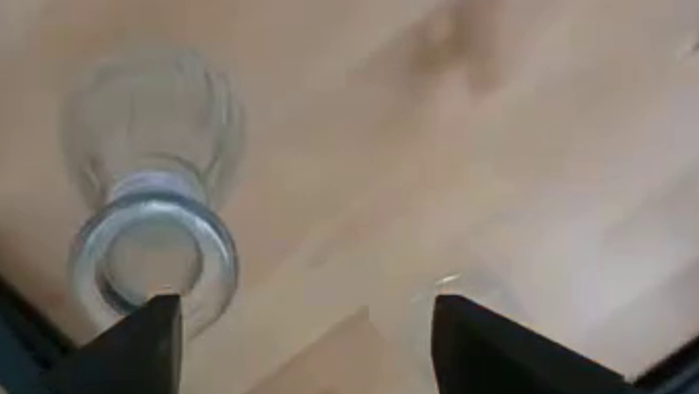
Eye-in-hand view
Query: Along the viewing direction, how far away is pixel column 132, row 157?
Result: About 0.267m.
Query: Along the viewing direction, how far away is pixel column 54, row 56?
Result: About 0.244m.
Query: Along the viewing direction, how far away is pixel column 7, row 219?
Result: About 0.261m.
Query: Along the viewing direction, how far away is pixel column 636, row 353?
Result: About 0.382m.
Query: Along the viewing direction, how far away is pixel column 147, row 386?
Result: About 0.078m.
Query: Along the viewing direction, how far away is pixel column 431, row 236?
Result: About 0.320m.
